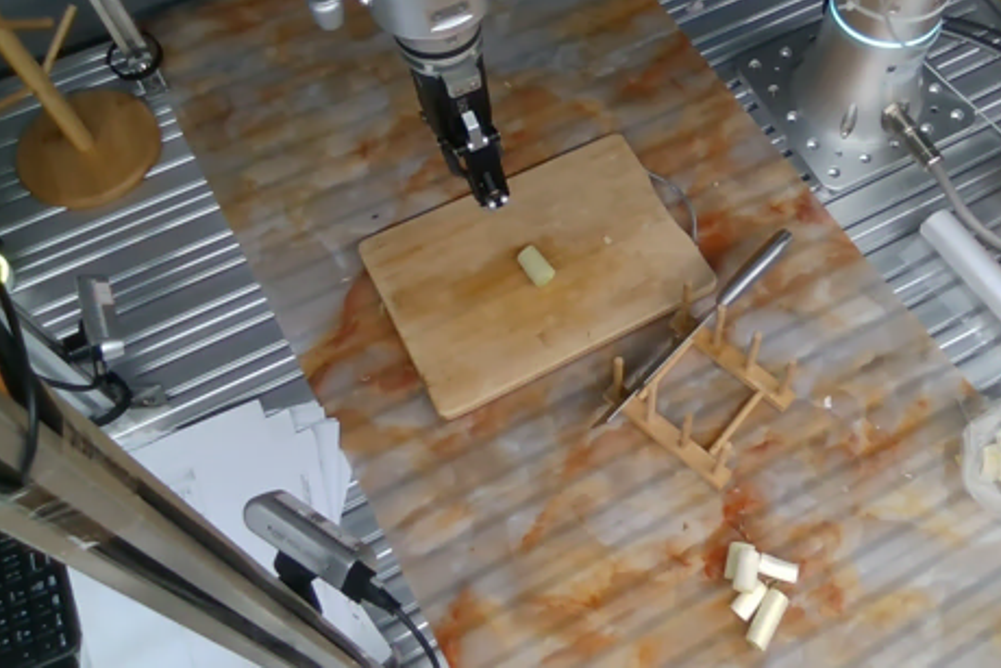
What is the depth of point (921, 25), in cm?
105.8
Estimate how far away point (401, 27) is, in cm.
73.2
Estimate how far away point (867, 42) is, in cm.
108.5
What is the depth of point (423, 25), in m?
0.73
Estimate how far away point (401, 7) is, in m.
0.71
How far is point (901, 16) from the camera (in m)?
1.04
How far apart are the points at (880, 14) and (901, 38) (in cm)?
4.3
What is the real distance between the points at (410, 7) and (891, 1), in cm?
53.3
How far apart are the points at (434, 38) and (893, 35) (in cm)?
54.0
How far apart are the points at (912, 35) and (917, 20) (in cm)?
2.4
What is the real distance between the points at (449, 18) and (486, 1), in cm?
3.6
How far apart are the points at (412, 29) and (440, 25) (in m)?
0.02
